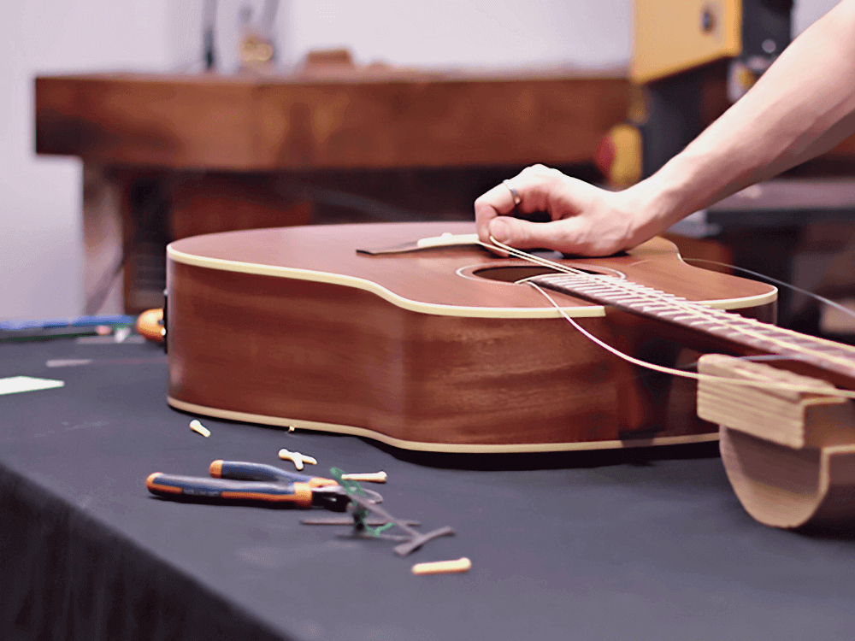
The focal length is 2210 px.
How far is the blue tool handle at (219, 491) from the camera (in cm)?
143.9
